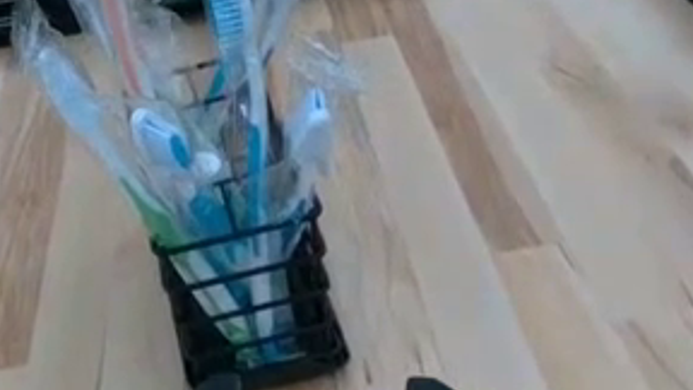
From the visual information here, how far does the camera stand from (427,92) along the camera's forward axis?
58.6 cm

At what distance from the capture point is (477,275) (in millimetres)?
437

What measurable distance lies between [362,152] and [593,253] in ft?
0.539

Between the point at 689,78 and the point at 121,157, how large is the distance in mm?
430

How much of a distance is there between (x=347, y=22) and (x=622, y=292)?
355mm

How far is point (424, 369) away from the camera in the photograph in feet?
1.271

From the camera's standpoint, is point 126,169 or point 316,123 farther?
point 126,169

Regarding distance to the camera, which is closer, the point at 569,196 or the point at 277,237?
the point at 277,237

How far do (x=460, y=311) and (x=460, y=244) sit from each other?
0.053 m

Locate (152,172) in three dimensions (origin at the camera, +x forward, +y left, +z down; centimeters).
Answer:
(29.6, 7.5, -0.9)

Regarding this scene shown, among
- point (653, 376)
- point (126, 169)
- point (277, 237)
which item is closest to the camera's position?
point (126, 169)

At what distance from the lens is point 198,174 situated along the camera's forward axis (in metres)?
0.311

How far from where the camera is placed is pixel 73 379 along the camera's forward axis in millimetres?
394

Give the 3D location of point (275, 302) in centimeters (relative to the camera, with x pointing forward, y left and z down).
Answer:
(35.3, 3.3, 4.9)

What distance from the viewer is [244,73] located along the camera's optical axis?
32.4 cm

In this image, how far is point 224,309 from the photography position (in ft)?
1.156

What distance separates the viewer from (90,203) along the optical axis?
1.682ft

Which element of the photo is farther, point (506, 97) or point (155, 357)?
point (506, 97)

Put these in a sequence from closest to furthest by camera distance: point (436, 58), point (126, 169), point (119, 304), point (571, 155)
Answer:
point (126, 169) → point (119, 304) → point (571, 155) → point (436, 58)

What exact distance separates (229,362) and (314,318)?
4.6 centimetres

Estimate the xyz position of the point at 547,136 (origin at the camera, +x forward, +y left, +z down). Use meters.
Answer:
(0.534, -0.128, -0.037)

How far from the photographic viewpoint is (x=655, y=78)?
57.8 cm

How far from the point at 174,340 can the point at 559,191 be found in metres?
0.246
